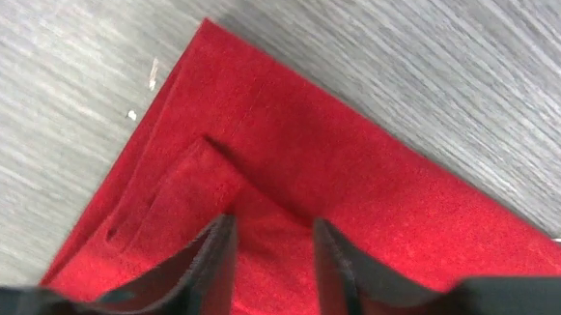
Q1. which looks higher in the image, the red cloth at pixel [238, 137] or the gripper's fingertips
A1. the red cloth at pixel [238, 137]

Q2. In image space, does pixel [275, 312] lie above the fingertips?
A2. no

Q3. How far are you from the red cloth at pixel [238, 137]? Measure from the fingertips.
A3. 0.04m

